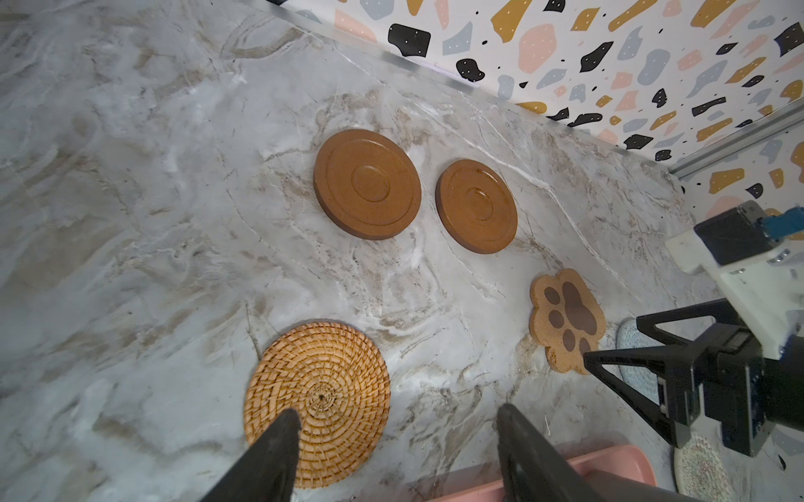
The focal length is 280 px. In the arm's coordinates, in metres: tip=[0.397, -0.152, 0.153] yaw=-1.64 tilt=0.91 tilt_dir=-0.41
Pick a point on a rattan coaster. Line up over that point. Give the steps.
Rattan coaster: pixel (322, 372)
Going straight down, the gripper lands at: (324, 397)
Gap right in the picture ≈ -0.003 m
Gap up in the picture ≈ 0.017 m
Picture right, in the arm's axes = (cos(yaw), sin(yaw)) = (cos(-1.64), sin(-1.64)) = (-0.069, -0.998)
Picture up, in the arm's axes = (-sin(yaw), cos(yaw)) = (0.998, -0.069)
Move = gap right × picture right + gap up × picture up = -0.003 × (-0.069, -0.998) + 0.017 × (0.998, -0.069) = (0.017, 0.002) m
Goal = tip + move = (0.397, -0.152) + (0.017, 0.002) = (0.414, -0.150) m
Distance to move = √(0.017² + 0.002²) = 0.017 m
Lined up before moving (within 0.02 m)? 0.017 < 0.02, so yes
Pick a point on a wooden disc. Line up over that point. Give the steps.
Wooden disc: pixel (367, 183)
Going straight down, the gripper lands at: (324, 397)
Gap right in the picture ≈ 0.024 m
Gap up in the picture ≈ 0.179 m
Picture right, in the arm's axes = (cos(yaw), sin(yaw)) = (cos(-1.64), sin(-1.64)) = (-0.069, -0.998)
Picture up, in the arm's axes = (-sin(yaw), cos(yaw)) = (0.998, -0.069)
Move = gap right × picture right + gap up × picture up = 0.024 × (-0.069, -0.998) + 0.179 × (0.998, -0.069) = (0.177, -0.036) m
Goal = tip + move = (0.397, -0.152) + (0.177, -0.036) = (0.574, -0.188) m
Distance to move = √(0.177² + (-0.036)²) = 0.181 m
Lined up before moving (within 0.02 m)? 0.181 ≥ 0.02, so no
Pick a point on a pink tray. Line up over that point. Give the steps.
Pink tray: pixel (624, 461)
Going straight down, the gripper lands at: (324, 397)
Gap right in the picture ≈ 0.330 m
Gap up in the picture ≈ -0.066 m
Picture right, in the arm's axes = (cos(yaw), sin(yaw)) = (cos(-1.64), sin(-1.64)) = (-0.069, -0.998)
Picture up, in the arm's axes = (-sin(yaw), cos(yaw)) = (0.998, -0.069)
Move = gap right × picture right + gap up × picture up = 0.330 × (-0.069, -0.998) + (-0.066) × (0.998, -0.069) = (-0.089, -0.325) m
Goal = tip + move = (0.397, -0.152) + (-0.089, -0.325) = (0.308, -0.477) m
Distance to move = √((-0.089)² + (-0.325)²) = 0.337 m
Lined up before moving (within 0.02 m)? 0.337 ≥ 0.02, so no
